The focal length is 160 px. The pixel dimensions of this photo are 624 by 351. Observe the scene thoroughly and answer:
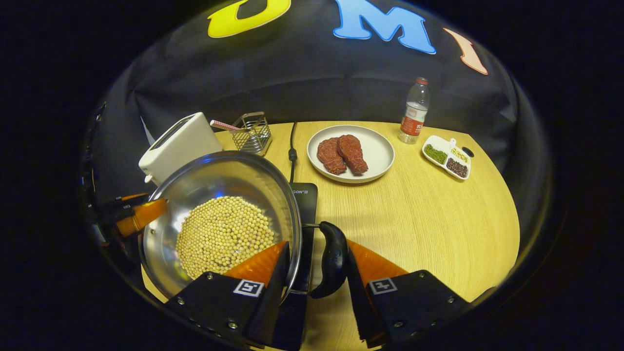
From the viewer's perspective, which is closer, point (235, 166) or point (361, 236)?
point (235, 166)

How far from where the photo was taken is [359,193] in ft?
0.991

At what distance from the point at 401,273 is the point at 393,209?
0.216 metres

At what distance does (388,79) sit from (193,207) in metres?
0.610

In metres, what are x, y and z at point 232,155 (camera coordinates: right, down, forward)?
(-0.117, -0.039, 0.204)

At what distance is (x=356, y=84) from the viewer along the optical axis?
1.239ft

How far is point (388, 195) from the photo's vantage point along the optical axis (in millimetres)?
288

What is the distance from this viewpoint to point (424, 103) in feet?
0.921

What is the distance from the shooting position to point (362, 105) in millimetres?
439

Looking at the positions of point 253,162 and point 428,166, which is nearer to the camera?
point 253,162

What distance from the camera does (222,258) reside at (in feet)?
0.539

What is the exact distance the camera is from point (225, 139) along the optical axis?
18.50 inches

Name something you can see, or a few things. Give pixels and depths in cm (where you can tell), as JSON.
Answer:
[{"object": "round wooden table", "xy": [429, 224], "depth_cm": 22.7}, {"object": "water bottle", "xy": [415, 112]}, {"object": "plate", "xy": [377, 156], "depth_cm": 35.7}, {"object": "black induction cooktop", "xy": [305, 200], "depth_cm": 23.8}, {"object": "black power cord", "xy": [292, 157]}]

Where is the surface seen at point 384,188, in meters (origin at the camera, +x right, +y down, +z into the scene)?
(0.148, 0.023, 0.301)

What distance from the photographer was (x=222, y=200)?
0.749 feet

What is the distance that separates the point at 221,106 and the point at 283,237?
0.501m

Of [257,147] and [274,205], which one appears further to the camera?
[257,147]

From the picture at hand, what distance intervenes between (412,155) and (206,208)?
1.596ft
